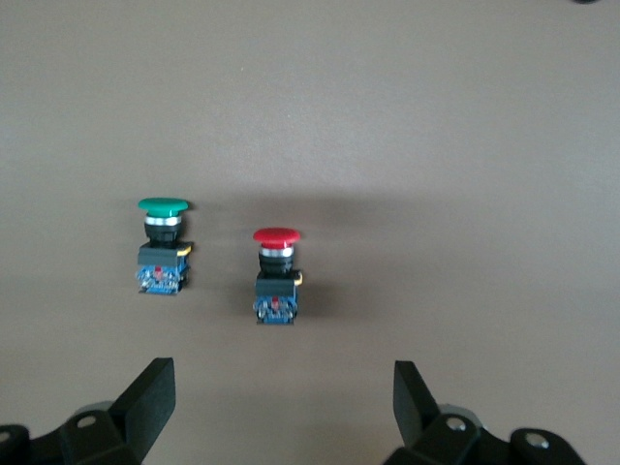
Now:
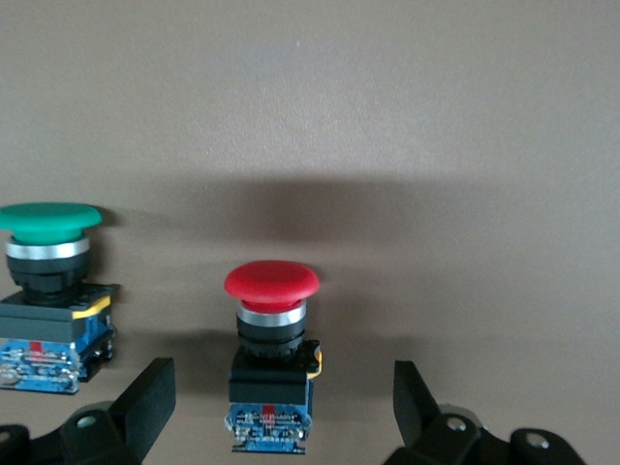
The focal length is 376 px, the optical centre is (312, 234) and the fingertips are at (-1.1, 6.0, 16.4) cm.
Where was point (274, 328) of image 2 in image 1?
[277, 258]
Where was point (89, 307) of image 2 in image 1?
[184, 250]
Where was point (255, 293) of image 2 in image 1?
[268, 239]
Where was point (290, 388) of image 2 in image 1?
[286, 288]
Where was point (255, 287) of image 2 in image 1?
[268, 236]
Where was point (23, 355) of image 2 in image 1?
[152, 273]
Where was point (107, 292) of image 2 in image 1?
[188, 244]
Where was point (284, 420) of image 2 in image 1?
[283, 306]
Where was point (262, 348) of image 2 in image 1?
[271, 268]
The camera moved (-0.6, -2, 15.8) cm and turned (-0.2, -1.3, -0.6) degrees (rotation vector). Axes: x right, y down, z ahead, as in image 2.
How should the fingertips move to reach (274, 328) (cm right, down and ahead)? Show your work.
Match in image 1: (277, 258)
Lens distortion: small
Corrected for the turn = (277, 258) rotated by (0.2, 1.3, 0.6) degrees = (285, 256)
Shift in y = 256 − 328 = -72 px
Pixels from centre = 256 − 234 = 22 px
Depth = (focal length × move down − pixels from centre × move ahead) / shift = (376 × (-2) − 22 × 15.8) / (-72) = (-752 − 347.6) / (-72) = -1099.6 / (-72) = 15.3 cm
Right of the camera = (x − centre x) × depth / focal length = (274 − 312) × 15.3 / 376 = -1.5 cm
Down from the camera = (y − centre y) × depth / focal length = (328 − 234) × 15.3 / 376 = 3.8 cm
Offset = (right, down, depth) − fingertips = (-1.5, 3.8, 15.3) − (-1.1, 6.0, 16.4) = (-0.4, -2.2, -1.1) cm
Between the fingers? no
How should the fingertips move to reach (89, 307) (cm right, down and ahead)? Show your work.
Match in image 1: (184, 250)
Lens distortion: small
Corrected for the turn = (184, 250) rotated by (0.2, 1.3, 0.6) degrees = (193, 247)
Shift in x = 193 − 89 = 104 px
Pixels from centre = 193 − 312 = -119 px
Depth = (focal length × move right − pixels from centre × move ahead) / shift = (376 × (-0.6) − (-119) × 15.8) / 104 = (-225.6 − (-1880.2)) / 104 = 1654.6 / 104 = 15.9 cm
Right of the camera = (x − centre x) × depth / focal length = (89 − 312) × 15.9 / 376 = -9.4 cm
Down from the camera = (y − centre y) × depth / focal length = (307 − 234) × 15.9 / 376 = 3.1 cm
Offset = (right, down, depth) − fingertips = (-9.4, 3.1, 15.9) − (-1.1, 6.0, 16.4) = (-8.3, -2.9, -0.5) cm
Between the fingers? no
